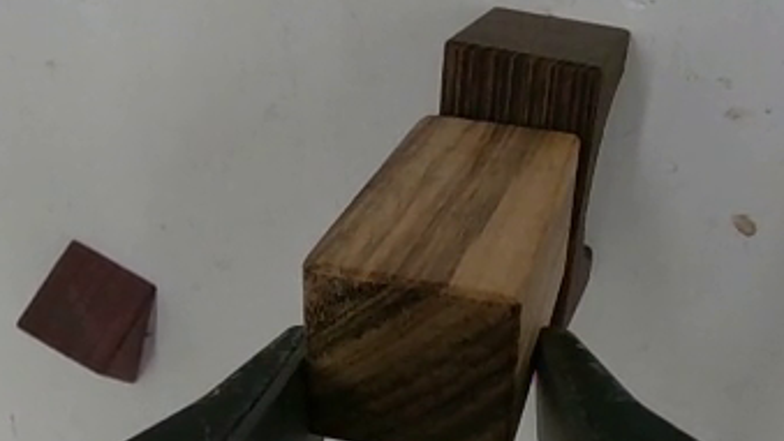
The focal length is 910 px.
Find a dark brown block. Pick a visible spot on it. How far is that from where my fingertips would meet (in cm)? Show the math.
Where the fingertips would meet: at (426, 347), depth ≈ 14.9 cm
Dark brown block: at (93, 305), depth ≈ 25.6 cm
Ahead = object depth − fingertip depth = 25.6 − 14.9 = 10.7 cm
Right of the fingertips ≈ -9.9 cm
Down from the fingertips ≈ 0.0 cm
Straight-line distance = √(ahead² + right² + down²) = √(10.7² + (-9.9)² + 0.0²) = 14.6 cm
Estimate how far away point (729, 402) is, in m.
0.212
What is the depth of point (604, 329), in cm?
21.4
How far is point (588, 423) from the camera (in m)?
0.099
